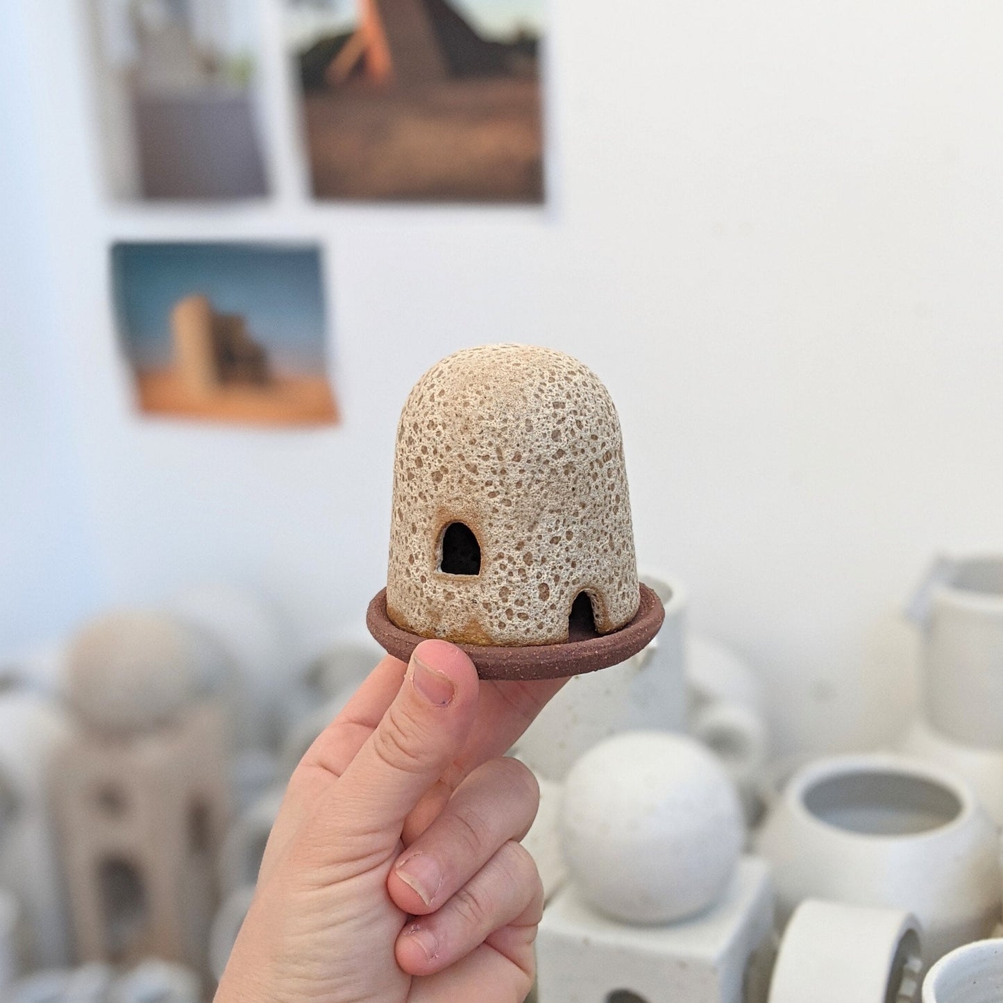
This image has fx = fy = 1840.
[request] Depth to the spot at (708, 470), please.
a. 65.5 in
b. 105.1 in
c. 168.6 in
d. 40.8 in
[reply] d
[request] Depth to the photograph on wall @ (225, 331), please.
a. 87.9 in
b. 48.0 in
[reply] b
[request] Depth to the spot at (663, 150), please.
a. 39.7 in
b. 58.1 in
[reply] a
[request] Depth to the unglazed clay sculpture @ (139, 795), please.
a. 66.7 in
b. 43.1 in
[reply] b
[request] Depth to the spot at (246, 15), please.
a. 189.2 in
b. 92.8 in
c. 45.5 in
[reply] c
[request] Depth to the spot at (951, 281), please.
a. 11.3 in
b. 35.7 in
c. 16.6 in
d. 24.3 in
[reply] b
